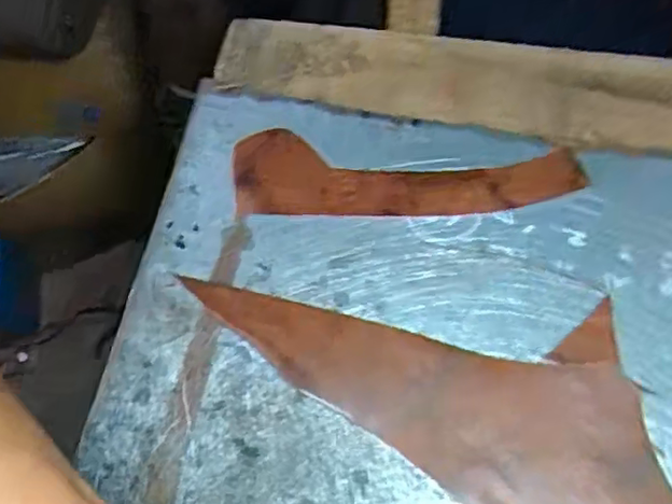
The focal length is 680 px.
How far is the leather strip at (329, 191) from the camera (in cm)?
45.3
